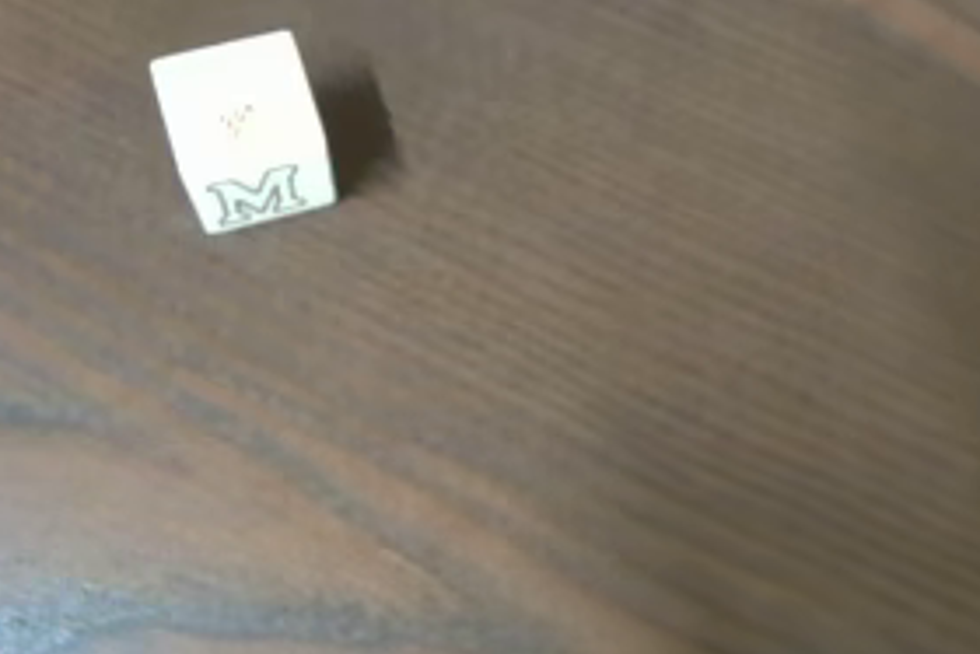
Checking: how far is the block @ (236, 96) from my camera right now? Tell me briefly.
Maybe 0.238 meters.
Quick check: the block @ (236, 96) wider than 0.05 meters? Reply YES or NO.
NO
